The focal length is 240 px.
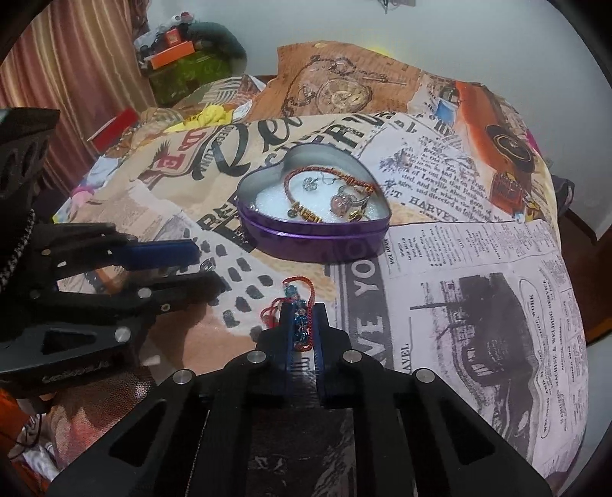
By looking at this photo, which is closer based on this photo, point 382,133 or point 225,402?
point 225,402

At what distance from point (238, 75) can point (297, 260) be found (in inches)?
42.27

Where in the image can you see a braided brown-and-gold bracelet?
(306, 190)

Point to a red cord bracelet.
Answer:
[298, 325]

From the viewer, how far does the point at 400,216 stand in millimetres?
177

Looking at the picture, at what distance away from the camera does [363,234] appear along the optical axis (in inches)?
5.47

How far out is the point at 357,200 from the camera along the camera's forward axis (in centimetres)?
15.6

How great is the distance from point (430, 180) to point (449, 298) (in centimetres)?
12.5

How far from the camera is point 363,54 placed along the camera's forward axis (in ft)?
1.56

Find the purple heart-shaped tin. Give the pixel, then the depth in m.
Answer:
(314,237), 0.137 m

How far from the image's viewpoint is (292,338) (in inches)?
3.57

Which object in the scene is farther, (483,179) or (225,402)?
(483,179)

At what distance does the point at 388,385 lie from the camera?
63 mm

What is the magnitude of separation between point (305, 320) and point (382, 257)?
7.3cm

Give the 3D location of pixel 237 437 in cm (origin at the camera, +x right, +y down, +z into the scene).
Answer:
(-1.6, 4.7, 4.5)

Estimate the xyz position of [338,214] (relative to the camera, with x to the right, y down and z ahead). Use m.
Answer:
(0.026, -0.025, 0.150)

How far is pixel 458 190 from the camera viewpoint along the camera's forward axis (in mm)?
190

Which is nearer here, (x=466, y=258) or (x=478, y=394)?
(x=478, y=394)

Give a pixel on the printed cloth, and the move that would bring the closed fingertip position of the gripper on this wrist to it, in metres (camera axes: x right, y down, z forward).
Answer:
(477, 267), offset (0.135, -0.025, 0.012)

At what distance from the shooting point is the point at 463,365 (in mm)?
101

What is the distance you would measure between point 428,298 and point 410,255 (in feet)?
0.12
